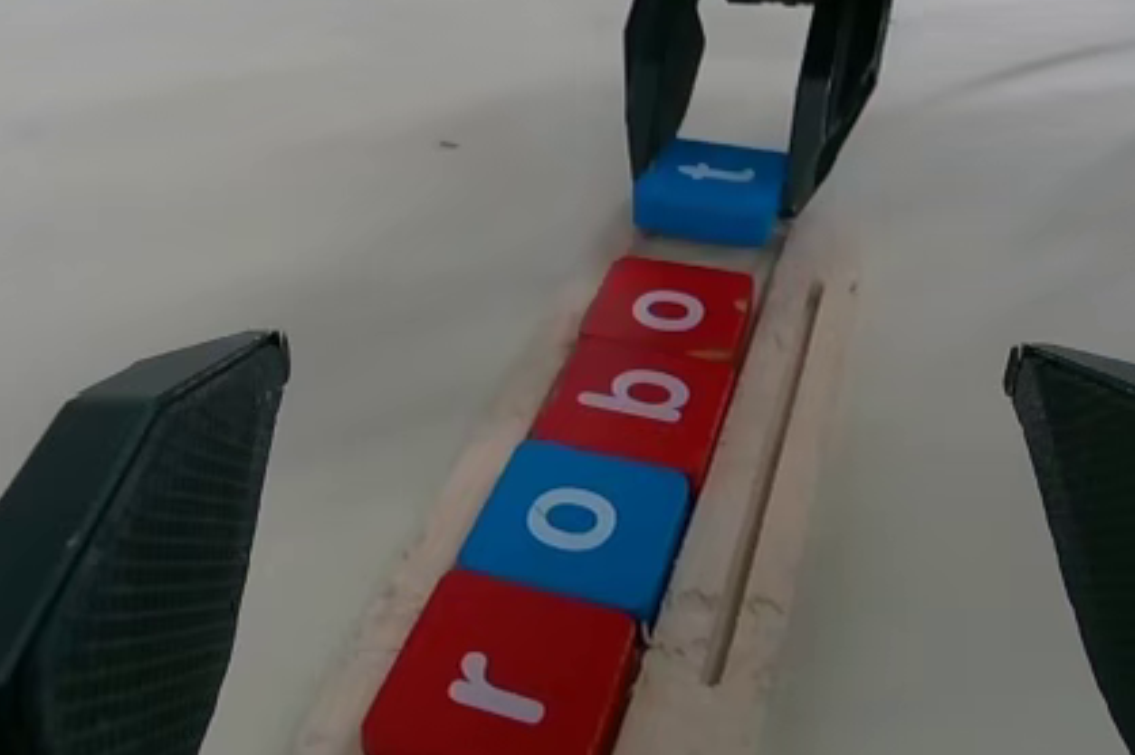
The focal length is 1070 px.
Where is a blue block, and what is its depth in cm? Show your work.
Location: (579, 522)
Edges: (493, 497), (675, 551)
Size in the image = sqrt((675 - 493)^2 + (551 - 497)^2) = 190 px
Real size: about 2.9 cm
Depth = focal length * real size / size in the image = 1070 * 2.9 / 190 = 16.3 cm
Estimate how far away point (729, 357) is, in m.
0.195
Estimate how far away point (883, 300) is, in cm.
22.5
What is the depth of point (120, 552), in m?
0.066
